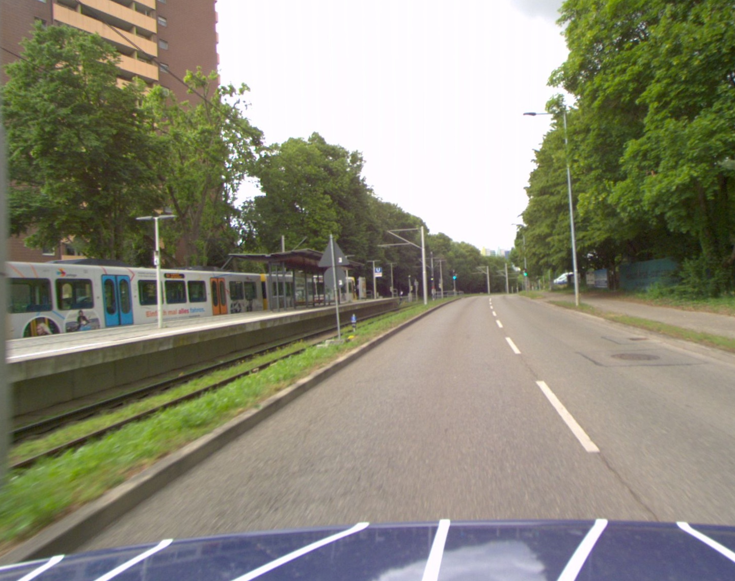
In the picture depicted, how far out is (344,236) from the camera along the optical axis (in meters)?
59.7

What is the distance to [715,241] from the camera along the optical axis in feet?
55.7

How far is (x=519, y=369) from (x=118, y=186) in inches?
1008

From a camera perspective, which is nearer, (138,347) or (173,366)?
(138,347)

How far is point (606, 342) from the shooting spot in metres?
10.9

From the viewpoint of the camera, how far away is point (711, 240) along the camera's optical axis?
16.9 meters

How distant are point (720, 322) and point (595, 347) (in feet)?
15.7

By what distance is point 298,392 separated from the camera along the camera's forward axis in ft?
23.7

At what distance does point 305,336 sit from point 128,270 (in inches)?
307

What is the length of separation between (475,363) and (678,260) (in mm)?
16781

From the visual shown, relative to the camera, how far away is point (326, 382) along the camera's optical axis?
823cm

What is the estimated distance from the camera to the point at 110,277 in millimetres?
20562

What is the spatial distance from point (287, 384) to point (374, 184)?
6252cm

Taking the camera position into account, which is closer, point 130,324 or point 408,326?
point 408,326

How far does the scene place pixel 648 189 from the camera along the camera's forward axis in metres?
13.8

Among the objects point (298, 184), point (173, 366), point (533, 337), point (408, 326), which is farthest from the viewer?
point (298, 184)

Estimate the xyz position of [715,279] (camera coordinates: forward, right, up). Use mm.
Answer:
(16813, 14232, 446)

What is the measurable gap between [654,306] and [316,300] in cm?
2232

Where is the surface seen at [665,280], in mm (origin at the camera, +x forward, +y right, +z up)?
(22280, 15821, 554)

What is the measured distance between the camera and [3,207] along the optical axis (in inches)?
994

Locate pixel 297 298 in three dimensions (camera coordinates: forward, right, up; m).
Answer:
(30.97, -4.22, -0.52)

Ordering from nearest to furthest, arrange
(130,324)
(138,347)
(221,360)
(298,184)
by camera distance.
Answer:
1. (138,347)
2. (221,360)
3. (130,324)
4. (298,184)

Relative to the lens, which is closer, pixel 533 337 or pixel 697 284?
pixel 533 337
